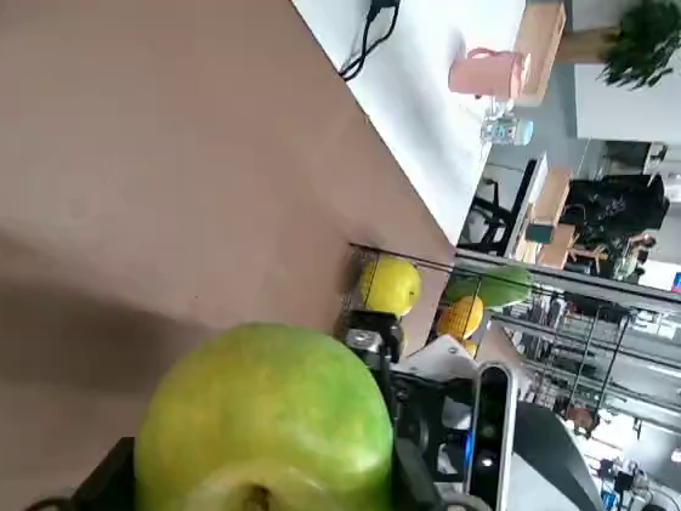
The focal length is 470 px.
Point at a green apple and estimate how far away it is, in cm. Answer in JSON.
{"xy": [264, 452], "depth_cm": 11.6}
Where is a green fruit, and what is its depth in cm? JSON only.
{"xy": [506, 284], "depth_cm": 77.9}
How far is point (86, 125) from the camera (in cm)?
42.2
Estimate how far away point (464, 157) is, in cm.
121.0
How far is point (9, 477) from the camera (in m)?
0.44
